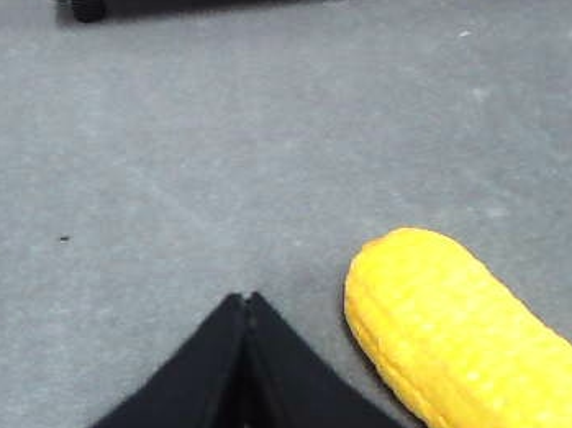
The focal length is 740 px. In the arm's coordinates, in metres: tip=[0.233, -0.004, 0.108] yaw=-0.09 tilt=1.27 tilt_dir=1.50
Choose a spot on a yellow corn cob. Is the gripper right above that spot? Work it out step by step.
Yellow corn cob: pixel (502, 389)
Where the gripper would land: below the picture
Offset right in the picture ≈ 0.060 m
Offset up in the picture ≈ 0.034 m
Picture right, in the arm's axes = (cos(yaw), sin(yaw)) = (cos(-0.09), sin(-0.09)) = (0.996, -0.090)
Picture up, in the arm's axes = (-sin(yaw), cos(yaw)) = (0.090, 0.996)
Move = offset right * picture right + offset up * picture up = 0.060 * (0.996, -0.090) + 0.034 * (0.090, 0.996) = (0.063, 0.028) m
New position = tip + move = (0.233, -0.004) + (0.063, 0.028) = (0.296, 0.024) m
Length of the move = sqrt(0.063^2 + 0.028^2) = 0.069 m
Lined up (within 0.02 m)? 0.069 >= 0.02, so no
